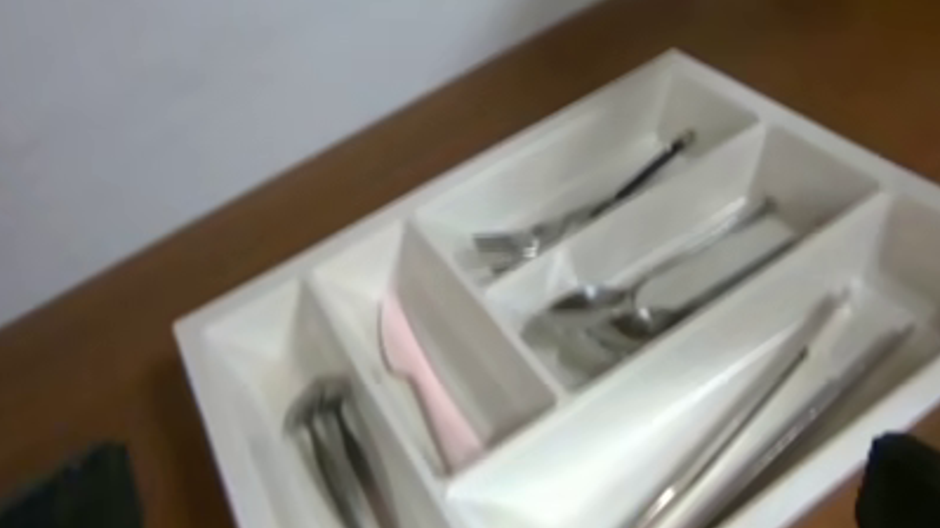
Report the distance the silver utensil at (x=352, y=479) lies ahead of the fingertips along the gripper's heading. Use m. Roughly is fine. Approx. 0.26 meters.
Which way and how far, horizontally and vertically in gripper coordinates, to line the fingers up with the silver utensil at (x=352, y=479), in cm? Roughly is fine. Move the gripper 9 centimeters to the left and 26 centimeters down.
